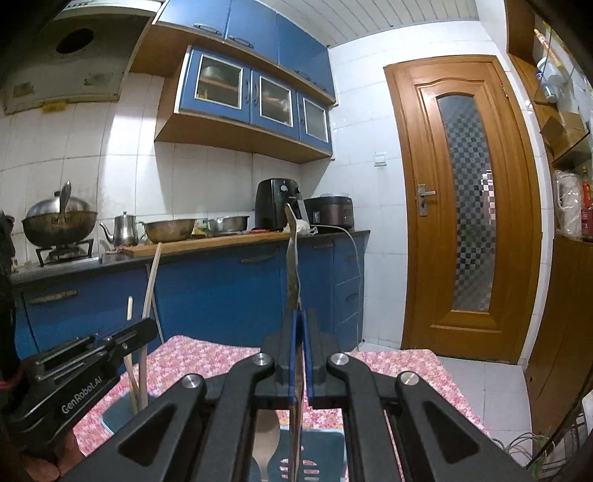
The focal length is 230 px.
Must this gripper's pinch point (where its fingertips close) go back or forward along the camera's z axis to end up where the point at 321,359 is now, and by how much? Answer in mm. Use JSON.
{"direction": "back", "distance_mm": 48}

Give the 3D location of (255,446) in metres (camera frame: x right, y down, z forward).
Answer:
(-0.029, 0.131, 0.116)

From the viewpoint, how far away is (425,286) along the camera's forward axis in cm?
119.5

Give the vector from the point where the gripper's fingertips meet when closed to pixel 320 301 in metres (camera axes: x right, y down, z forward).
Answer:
(0.111, 0.172, 0.958)

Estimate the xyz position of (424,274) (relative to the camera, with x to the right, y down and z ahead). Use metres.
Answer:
(0.750, 0.099, 1.193)

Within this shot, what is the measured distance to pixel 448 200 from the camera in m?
1.04

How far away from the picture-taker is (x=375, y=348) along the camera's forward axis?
143.3cm

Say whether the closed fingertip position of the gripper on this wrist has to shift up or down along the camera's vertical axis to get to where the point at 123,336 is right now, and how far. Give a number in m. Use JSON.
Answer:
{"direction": "down", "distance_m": 0.019}

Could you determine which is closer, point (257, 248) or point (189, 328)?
point (189, 328)

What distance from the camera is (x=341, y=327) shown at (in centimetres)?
127.8

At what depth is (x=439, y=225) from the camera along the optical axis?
1100 millimetres

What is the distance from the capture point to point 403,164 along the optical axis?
3.866 feet

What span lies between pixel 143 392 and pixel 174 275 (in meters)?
0.46

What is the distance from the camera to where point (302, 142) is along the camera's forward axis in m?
1.23

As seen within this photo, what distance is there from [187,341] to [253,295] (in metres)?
0.33

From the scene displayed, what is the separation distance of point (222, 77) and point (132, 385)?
1176 millimetres

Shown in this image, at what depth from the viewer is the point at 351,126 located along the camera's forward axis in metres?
1.36

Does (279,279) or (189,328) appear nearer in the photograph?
(189,328)

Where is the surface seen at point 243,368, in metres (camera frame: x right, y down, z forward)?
(-0.019, 0.040, 0.073)

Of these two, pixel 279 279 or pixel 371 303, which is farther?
pixel 371 303

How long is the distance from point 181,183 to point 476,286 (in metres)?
1.70

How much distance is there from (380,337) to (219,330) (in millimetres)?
1188

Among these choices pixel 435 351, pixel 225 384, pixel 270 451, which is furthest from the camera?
pixel 435 351

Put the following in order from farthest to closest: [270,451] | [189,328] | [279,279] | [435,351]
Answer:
[435,351] → [279,279] → [189,328] → [270,451]

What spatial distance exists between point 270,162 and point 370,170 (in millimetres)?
673

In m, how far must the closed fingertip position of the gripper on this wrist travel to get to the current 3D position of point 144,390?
0.15

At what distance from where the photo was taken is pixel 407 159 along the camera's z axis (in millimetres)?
1153
